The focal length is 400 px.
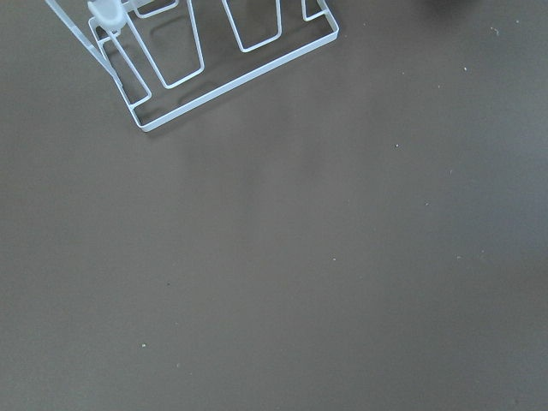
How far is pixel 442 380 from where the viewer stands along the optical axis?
1.251ft

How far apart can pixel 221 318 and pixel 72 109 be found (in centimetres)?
26.5

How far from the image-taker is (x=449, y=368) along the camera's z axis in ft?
1.255

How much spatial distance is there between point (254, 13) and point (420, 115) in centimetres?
20.6

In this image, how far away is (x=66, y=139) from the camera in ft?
1.348

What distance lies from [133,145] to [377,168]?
251 millimetres

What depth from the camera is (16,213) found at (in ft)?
1.321

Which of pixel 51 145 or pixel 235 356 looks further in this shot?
pixel 51 145

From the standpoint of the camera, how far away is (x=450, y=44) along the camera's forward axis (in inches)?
16.49

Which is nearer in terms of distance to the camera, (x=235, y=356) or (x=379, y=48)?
(x=235, y=356)

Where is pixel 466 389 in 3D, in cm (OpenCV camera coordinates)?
(18.4, 17.4, 38.0)

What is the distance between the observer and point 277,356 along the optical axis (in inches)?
15.16

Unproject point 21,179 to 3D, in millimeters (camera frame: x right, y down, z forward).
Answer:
(-259, -29, 407)

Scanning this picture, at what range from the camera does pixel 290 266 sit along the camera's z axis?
39.5 cm

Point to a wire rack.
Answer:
(197,59)

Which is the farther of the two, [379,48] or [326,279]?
[379,48]

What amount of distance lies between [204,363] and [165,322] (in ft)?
0.179

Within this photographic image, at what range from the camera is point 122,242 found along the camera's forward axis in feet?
1.308
